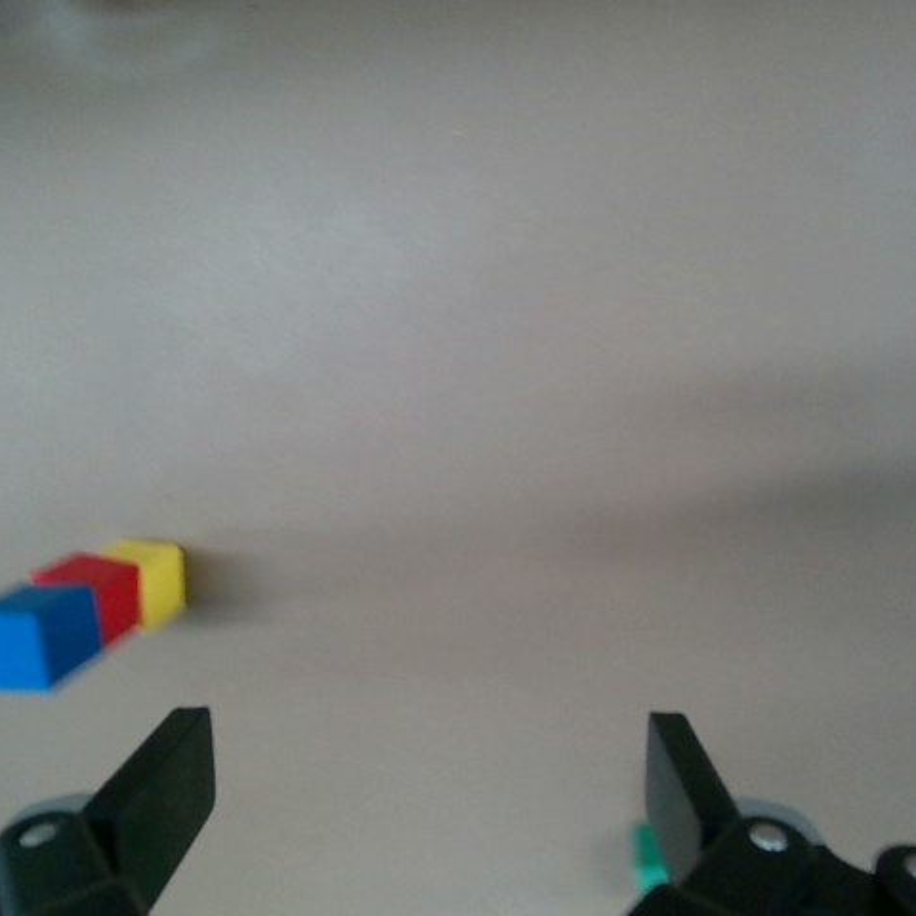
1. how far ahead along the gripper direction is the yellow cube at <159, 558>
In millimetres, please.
366 millimetres
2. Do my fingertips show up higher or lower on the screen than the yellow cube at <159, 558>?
lower
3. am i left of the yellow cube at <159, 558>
no
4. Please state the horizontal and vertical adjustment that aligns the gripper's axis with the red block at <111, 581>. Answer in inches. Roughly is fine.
9 inches to the left / 2 inches down
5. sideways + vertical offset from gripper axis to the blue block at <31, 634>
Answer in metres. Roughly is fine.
0.25 metres to the left / 0.07 metres down
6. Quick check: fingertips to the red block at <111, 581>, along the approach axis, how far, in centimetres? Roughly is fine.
32 centimetres
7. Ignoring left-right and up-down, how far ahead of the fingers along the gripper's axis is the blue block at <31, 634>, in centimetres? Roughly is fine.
25 centimetres
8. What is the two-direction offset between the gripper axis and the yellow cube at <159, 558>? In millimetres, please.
223 millimetres to the left / 53 millimetres down
